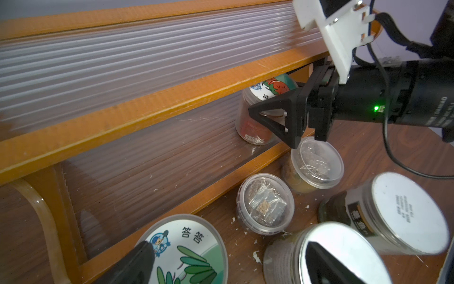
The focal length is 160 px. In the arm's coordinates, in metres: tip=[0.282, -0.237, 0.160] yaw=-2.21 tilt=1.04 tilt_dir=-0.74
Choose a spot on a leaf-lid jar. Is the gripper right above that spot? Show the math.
Leaf-lid jar: pixel (186, 248)
Spot straight below the gripper: (216, 246)
Gap right in the picture ~ -0.025 m
Gap up in the picture ~ -0.001 m
Picture right, in the arm's axes = (cos(yaw), sin(yaw)) = (cos(-2.21), sin(-2.21)) = (-0.597, -0.803)
Picture up, in the arm's axes = (-sin(yaw), cos(yaw)) = (0.803, -0.597)
Move = gap right * picture right + gap up * picture up = -0.025 * (-0.597, -0.803) + (-0.001) * (0.803, -0.597) = (0.014, 0.021) m
New position = tip + move = (0.282, -0.237) + (0.014, 0.021) = (0.296, -0.216) m
Distance to move = sqrt(0.014**2 + 0.021**2) = 0.025 m
Lined up (within 0.02 m)? 0.025 >= 0.02, so no
